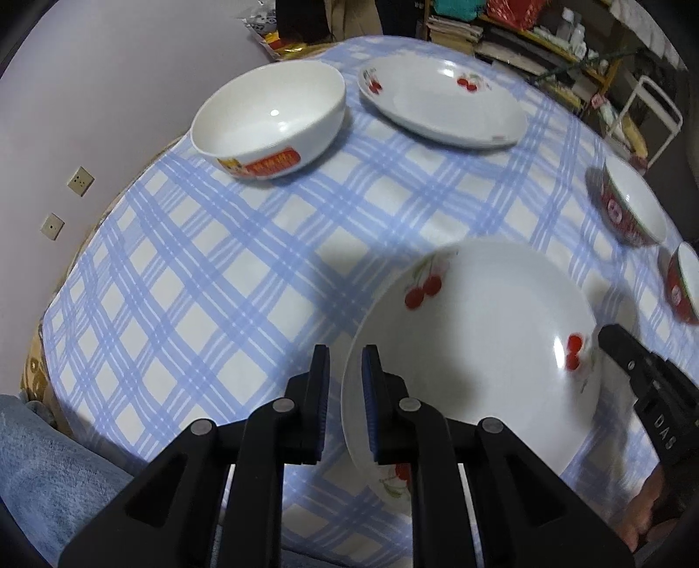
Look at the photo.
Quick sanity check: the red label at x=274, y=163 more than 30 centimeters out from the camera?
no
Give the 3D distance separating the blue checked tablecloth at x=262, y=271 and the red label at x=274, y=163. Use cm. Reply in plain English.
The blue checked tablecloth at x=262, y=271 and the red label at x=274, y=163 are 8.0 centimeters apart.
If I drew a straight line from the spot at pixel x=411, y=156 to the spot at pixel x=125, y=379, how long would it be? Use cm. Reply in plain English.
The actual distance between the spot at pixel x=411, y=156 and the spot at pixel x=125, y=379 is close to 31.9 centimeters.
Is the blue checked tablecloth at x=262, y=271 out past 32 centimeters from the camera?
no
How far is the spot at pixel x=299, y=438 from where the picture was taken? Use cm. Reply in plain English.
The camera's distance to the spot at pixel x=299, y=438 comes out to 6.6 centimeters.
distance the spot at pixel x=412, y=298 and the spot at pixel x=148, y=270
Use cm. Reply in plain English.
Taking depth into account, the spot at pixel x=412, y=298 and the spot at pixel x=148, y=270 are 22.2 centimeters apart.
